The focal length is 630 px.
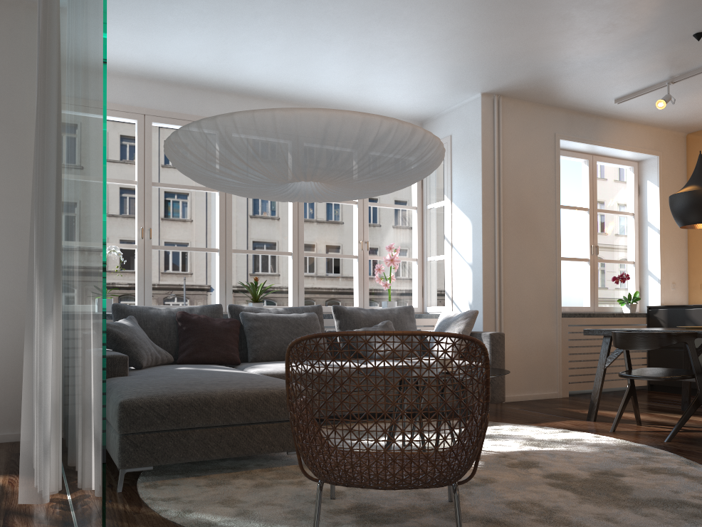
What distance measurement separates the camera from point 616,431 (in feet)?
13.6

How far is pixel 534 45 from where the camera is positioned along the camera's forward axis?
4.82m

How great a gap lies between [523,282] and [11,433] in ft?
14.2

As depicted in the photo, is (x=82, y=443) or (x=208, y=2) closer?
(x=82, y=443)

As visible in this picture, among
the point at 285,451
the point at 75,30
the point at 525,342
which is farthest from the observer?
the point at 525,342

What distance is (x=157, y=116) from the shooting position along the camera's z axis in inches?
212

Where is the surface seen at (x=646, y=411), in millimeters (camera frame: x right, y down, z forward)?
(2385, 1199, 5026)

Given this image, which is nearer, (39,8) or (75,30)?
(75,30)

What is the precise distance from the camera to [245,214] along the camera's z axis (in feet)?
184

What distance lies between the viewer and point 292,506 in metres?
2.44

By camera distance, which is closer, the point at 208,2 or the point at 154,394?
the point at 154,394

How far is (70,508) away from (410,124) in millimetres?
2169

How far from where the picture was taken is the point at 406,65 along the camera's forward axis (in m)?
5.18

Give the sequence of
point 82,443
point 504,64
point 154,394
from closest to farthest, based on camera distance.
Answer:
point 82,443
point 154,394
point 504,64

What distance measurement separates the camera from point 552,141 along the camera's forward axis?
6.16 m

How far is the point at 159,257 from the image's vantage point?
57.7 metres

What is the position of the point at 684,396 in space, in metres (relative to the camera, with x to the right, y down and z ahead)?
(2.71, 1.08, 5.06)

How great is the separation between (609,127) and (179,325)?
472cm

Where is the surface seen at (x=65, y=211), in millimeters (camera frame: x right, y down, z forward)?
(-1389, -252, 3079)

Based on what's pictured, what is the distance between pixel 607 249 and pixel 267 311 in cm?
4906

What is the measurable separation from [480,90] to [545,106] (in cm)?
81

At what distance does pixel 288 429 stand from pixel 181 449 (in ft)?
1.73

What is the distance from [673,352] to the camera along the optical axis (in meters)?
6.28
